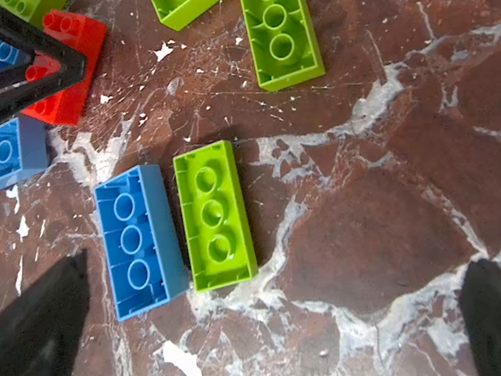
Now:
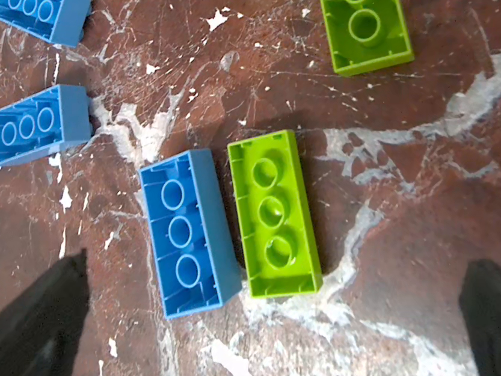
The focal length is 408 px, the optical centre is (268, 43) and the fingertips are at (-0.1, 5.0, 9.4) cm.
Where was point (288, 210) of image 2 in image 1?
[227, 210]
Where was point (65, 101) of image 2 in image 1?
[23, 133]
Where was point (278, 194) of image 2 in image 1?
[218, 197]
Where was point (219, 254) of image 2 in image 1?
[168, 259]
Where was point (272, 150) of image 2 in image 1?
[212, 160]
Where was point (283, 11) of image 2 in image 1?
[220, 40]
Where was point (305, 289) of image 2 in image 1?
[242, 278]
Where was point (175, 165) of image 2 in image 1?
[126, 181]
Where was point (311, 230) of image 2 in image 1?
[247, 226]
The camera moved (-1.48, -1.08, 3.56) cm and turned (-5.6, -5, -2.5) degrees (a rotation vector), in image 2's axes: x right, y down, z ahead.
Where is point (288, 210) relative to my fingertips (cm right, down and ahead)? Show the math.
In image 1: (227, 210)
Lens distortion: small
With the camera's turn undone = (227, 210) rotated by (5.6, 5, 2.5) degrees = (257, 163)
Shift in y = 163 - 210 = -47 px
Pixels from centre = 163 - 43 = 120 px
Depth = (focal length × move down - pixels from centre × move ahead) / shift = (408 × (-1.08) - 120 × 3.56) / (-47) = (-440.64 - 427.2) / (-47) = -867.84 / (-47) = 18.5 cm
Right of the camera ≈ 0.9 cm
Down from the camera ≈ 7.1 cm
Offset = (right, down, depth) - fingertips = (0.9, 7.1, 18.5) - (-0.1, 5.0, 9.4) = (1.0, 2.1, 9.1) cm
If I closed now, would that point be between the fingertips? no
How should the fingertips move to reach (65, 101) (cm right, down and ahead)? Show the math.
In image 1: (23, 133)
Lens distortion: small, but non-square pixels can throw off triangulation
Depth ≈ 23.4 cm
Right of the camera ≈ -11.7 cm
Down from the camera ≈ 3.1 cm
Offset = (right, down, depth) - fingertips = (-11.7, 3.1, 23.4) - (-0.1, 5.0, 9.4) = (-11.6, -1.9, 14.0) cm
If I closed now, would that point be between the fingertips? no
